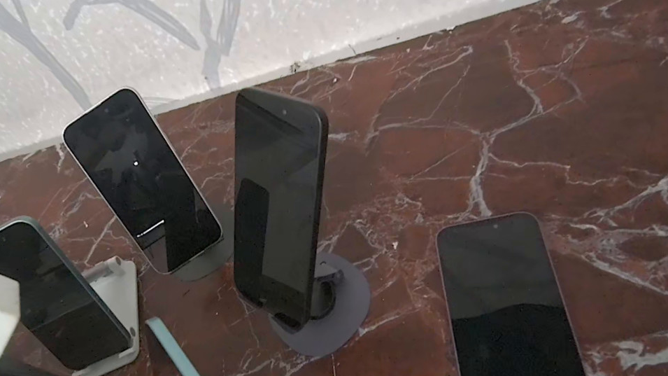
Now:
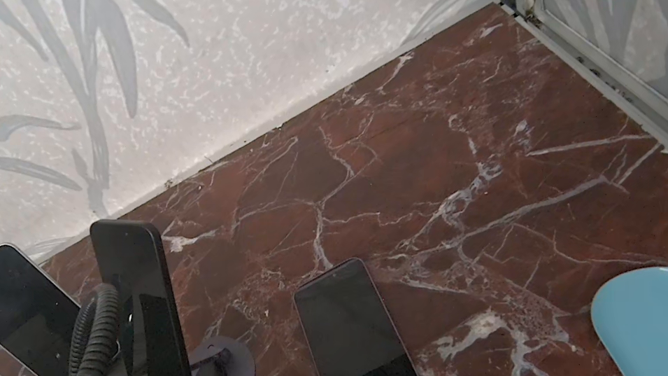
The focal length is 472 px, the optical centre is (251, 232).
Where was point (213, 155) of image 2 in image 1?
[355, 46]
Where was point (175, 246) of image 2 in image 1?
hidden
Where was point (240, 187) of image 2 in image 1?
[386, 91]
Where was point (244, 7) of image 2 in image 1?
out of view
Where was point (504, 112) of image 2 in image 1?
out of view
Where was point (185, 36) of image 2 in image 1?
out of view
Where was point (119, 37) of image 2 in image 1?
out of view
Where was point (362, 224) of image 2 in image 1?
[542, 174]
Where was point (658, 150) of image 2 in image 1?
out of view
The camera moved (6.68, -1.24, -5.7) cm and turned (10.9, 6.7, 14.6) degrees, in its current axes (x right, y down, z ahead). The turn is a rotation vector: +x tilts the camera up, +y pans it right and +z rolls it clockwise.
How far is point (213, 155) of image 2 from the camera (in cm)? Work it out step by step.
Match in image 1: (355, 46)
Lens distortion: small, but non-square pixels can throw off triangulation
Depth by eye ≈ 65.5 cm
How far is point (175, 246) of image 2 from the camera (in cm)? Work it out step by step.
Match in image 1: hidden, so can't triangulate
Depth by eye ≈ 56.9 cm
